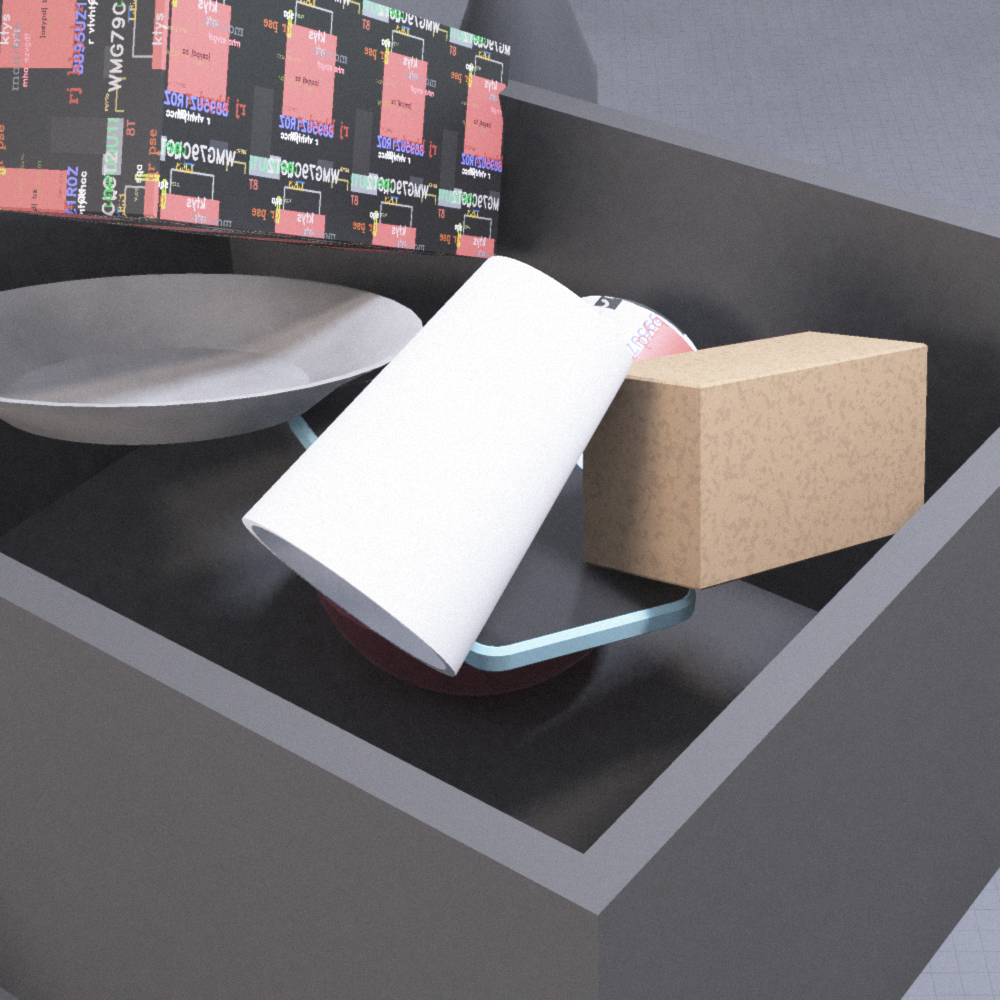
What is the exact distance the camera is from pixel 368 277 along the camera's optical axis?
78.1 cm

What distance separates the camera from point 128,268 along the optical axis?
2.562 ft

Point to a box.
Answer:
(755, 457)

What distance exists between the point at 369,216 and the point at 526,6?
0.16 metres

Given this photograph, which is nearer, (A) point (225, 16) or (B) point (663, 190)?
(A) point (225, 16)

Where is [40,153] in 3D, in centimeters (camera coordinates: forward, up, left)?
(55.3, 9.6, 12.7)

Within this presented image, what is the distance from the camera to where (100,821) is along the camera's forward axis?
499mm

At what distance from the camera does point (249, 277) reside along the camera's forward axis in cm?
69.8

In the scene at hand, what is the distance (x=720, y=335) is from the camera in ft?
2.24

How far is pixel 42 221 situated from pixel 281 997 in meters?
0.36

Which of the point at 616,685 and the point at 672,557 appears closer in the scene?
the point at 672,557

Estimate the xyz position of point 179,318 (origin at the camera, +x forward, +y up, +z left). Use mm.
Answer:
(685, 62, 110)

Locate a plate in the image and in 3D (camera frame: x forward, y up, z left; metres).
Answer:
(185, 353), at (0.667, 0.049, 0.105)

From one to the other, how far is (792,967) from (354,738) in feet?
0.45

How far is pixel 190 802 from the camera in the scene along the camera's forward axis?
0.46 m

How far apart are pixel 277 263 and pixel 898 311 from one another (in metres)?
0.28

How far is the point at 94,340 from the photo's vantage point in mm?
671

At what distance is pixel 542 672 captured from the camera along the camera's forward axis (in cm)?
65.9

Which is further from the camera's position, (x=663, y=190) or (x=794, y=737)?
(x=663, y=190)
